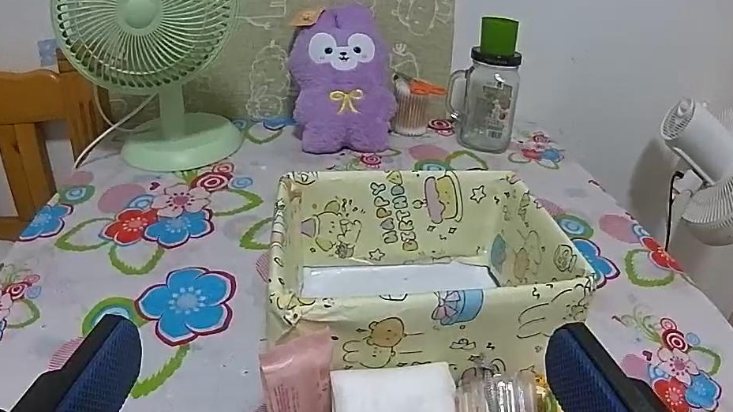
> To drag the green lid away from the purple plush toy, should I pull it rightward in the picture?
yes
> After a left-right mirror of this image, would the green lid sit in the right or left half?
left
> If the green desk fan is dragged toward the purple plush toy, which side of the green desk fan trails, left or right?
left
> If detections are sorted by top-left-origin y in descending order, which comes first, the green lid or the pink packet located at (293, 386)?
the pink packet
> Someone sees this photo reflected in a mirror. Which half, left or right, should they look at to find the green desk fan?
right
